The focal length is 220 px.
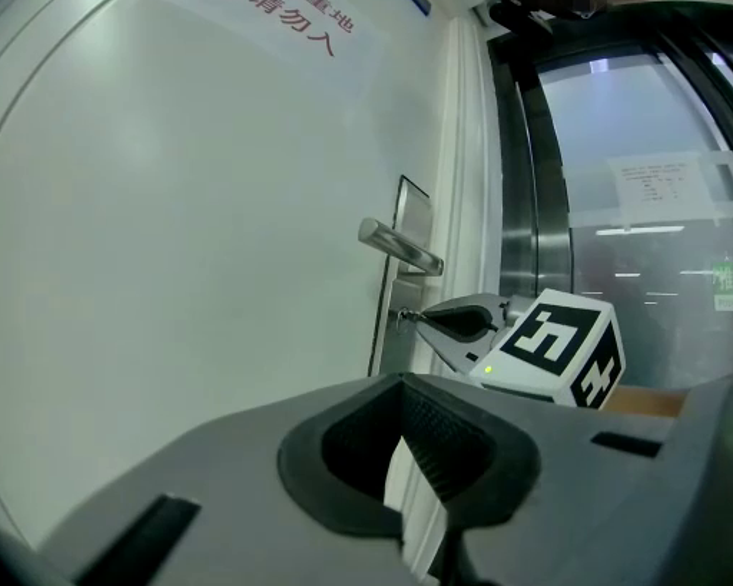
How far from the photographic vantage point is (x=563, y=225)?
481 millimetres

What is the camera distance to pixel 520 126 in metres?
0.542

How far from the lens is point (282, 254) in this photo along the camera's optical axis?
0.193 m

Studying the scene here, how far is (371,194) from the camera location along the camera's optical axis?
0.252 m

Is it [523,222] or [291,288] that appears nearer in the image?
[291,288]

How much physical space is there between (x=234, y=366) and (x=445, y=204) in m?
0.356

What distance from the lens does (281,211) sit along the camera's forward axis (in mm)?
187

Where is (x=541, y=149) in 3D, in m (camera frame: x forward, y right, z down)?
(0.533, 0.631, -0.520)

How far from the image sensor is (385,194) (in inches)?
10.51

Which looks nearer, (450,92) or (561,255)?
(450,92)

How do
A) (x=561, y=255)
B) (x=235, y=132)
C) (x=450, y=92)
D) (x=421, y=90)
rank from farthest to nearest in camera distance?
(x=561, y=255) → (x=450, y=92) → (x=421, y=90) → (x=235, y=132)

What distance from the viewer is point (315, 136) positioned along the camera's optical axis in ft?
0.648

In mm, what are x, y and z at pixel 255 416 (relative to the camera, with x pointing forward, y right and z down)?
(74, -43, 47)

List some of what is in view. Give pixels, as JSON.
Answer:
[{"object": "paper notice", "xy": [287, 15]}, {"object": "glass panel", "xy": [650, 293]}]

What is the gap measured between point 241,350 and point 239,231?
100 millimetres

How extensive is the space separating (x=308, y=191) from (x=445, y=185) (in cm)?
24.7

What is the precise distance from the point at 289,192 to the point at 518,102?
104.3 centimetres

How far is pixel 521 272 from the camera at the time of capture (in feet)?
1.611
